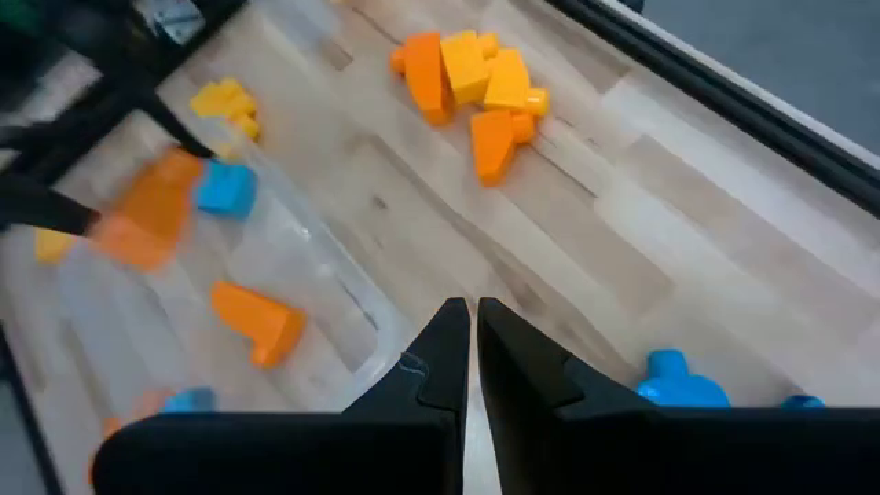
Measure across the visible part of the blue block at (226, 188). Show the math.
Actual size ≈ 5.5 cm
Endpoints: (222, 215), (231, 166)
Size in the image = √((231 - 222)² + (215 - 166)²) = 50 px
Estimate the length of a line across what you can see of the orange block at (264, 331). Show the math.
Actual size ≈ 8.5 cm
Endpoints: (215, 312), (294, 343)
Size in the image = √((294 - 215)² + (343 - 312)²) = 85 px
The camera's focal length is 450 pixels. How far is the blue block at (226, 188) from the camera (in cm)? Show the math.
Distance from the camera = focal length · actual size / size in the image = 450 · 5.5 / 50 = 49.5 cm
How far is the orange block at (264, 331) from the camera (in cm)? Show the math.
Distance from the camera = focal length · actual size / size in the image = 450 · 8.5 / 85 = 45.0 cm
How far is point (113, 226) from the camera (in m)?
0.237
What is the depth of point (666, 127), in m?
0.404
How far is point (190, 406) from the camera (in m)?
0.425
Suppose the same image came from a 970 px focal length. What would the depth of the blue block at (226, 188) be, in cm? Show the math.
Distance from the camera = focal length · actual size / size in the image = 970 · 5.5 / 50 = 106.7 cm
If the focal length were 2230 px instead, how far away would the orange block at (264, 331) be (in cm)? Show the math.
Distance from the camera = focal length · actual size / size in the image = 2230 · 8.5 / 85 = 223.0 cm
